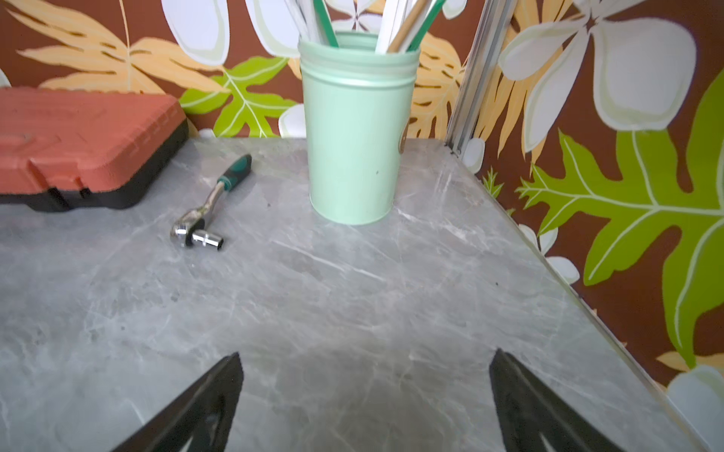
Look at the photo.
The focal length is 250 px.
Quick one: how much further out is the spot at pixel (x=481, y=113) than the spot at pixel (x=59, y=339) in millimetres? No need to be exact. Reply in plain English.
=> 280 millimetres.
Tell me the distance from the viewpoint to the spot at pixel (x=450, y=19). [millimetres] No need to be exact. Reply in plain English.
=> 392 millimetres, roughly.
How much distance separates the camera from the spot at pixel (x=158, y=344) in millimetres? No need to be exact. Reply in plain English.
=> Somewhere near 182 millimetres.
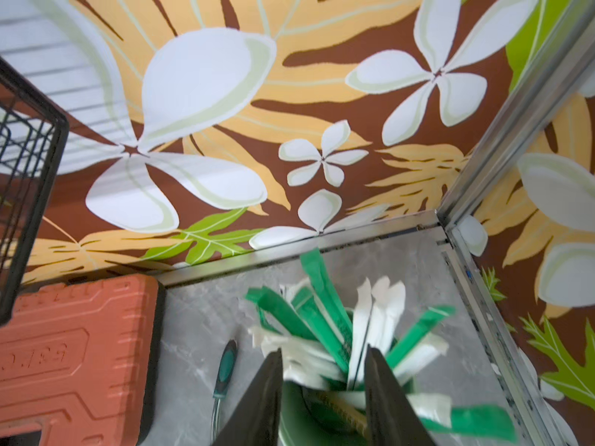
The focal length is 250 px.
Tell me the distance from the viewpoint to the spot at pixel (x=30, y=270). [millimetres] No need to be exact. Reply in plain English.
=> 368 millimetres, roughly.
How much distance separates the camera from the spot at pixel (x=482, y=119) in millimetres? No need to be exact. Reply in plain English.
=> Somewhere near 261 millimetres.
